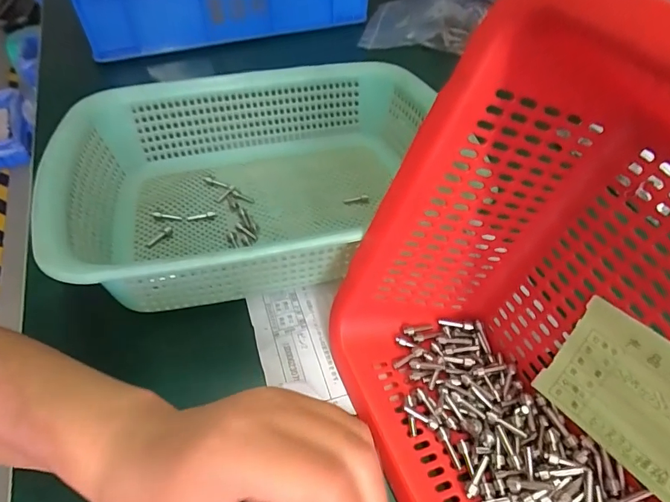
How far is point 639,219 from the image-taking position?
0.215 metres

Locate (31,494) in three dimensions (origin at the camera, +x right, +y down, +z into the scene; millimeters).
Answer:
(-156, 125, 223)

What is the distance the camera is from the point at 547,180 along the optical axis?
0.234m

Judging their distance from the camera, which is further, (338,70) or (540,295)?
(338,70)

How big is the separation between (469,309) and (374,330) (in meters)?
0.069

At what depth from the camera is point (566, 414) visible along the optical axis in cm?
24.2

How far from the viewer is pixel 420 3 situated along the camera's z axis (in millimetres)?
615

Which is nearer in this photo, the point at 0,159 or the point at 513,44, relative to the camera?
the point at 513,44

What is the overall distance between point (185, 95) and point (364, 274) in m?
0.237

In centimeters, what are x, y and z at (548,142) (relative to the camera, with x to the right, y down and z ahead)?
(10.7, -5.5, 21.7)

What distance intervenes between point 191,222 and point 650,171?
0.316m

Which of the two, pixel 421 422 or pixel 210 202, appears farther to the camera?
pixel 210 202

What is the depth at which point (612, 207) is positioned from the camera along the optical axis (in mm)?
226

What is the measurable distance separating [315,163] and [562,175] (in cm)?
24.3

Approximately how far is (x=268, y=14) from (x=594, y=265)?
1.689 feet

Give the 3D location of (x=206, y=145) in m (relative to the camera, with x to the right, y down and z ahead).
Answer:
(-0.121, -0.099, 0.408)

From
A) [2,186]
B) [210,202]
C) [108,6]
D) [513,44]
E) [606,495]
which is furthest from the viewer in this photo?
[2,186]

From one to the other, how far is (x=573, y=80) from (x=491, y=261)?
0.114m

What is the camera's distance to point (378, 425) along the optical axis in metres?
0.251

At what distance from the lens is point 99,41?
0.513m

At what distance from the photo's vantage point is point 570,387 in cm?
24.2

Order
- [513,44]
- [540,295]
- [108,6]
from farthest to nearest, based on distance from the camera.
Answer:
[108,6], [540,295], [513,44]

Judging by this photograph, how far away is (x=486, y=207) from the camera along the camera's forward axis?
23.9 cm
